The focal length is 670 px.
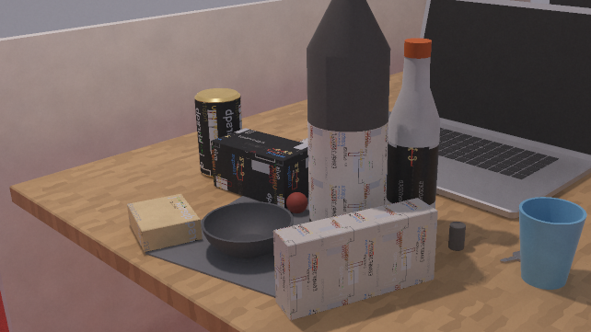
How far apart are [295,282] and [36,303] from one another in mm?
692

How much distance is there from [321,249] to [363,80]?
0.174 m

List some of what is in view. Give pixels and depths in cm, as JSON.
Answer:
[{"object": "box", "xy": [260, 166], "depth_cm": 88.0}, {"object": "bowl", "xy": [245, 227], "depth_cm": 81.1}, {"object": "bottle", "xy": [347, 104], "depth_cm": 67.3}, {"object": "ball", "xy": [296, 202], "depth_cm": 84.9}]

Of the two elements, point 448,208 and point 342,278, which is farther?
point 448,208

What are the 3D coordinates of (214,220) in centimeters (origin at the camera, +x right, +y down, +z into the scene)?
(-9.5, 6.4, 79.4)

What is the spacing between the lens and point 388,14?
1.631 meters

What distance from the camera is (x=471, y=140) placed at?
1.078m

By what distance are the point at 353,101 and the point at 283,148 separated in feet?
0.776

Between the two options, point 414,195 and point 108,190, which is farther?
point 108,190

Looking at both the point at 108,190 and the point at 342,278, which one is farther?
the point at 108,190

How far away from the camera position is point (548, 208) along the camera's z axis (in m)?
0.706

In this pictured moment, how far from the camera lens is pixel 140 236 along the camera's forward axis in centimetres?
78.5

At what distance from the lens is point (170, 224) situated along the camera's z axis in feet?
2.562

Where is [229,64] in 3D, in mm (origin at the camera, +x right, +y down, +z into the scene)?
(-130, -199, 1319)

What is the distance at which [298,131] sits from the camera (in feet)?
3.890

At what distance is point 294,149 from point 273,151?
0.027 meters

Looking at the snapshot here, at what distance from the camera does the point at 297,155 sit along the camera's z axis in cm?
87.2

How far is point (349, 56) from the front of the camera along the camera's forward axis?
65.6 cm
